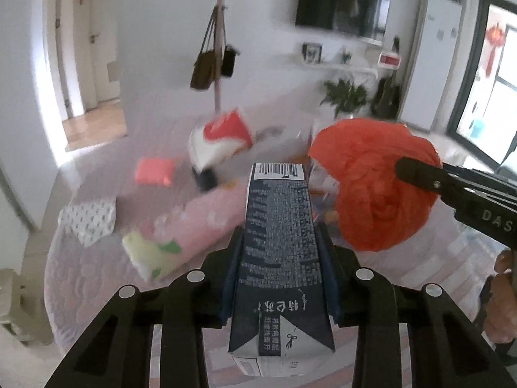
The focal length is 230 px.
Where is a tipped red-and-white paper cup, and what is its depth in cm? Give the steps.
Pixel: (221, 144)
Edges: (189, 154), (247, 125)
Apparent size = sqrt((247 - 189)^2 + (154 - 125)^2) = 65 px
True size: about 7.3 cm
Depth = focal length * true size / apparent size = 230 * 7.3 / 65 = 25.8 cm
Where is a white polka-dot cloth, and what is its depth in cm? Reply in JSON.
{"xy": [88, 219], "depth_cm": 20.1}
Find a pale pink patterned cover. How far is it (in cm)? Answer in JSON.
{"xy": [91, 275], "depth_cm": 16.6}
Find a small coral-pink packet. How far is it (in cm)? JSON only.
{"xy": [155, 170], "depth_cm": 27.8}
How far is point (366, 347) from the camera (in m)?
0.045
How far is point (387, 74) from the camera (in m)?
2.330
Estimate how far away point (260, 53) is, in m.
1.644
